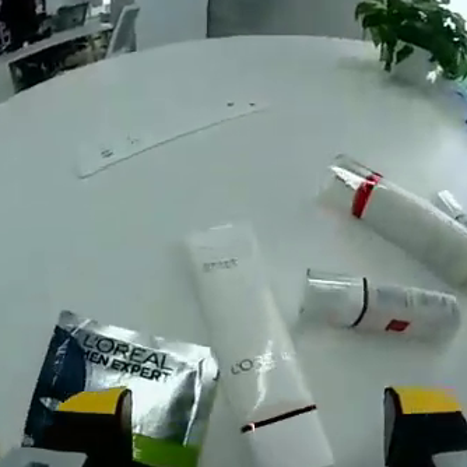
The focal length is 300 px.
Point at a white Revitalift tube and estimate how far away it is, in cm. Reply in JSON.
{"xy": [262, 382], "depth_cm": 14.5}
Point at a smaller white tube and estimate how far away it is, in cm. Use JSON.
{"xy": [340, 299], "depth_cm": 18.3}
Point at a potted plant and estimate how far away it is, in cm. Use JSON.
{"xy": [417, 32], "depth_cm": 52.8}
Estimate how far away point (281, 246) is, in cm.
24.0
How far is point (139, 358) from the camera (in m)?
0.169
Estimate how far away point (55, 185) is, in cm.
26.9
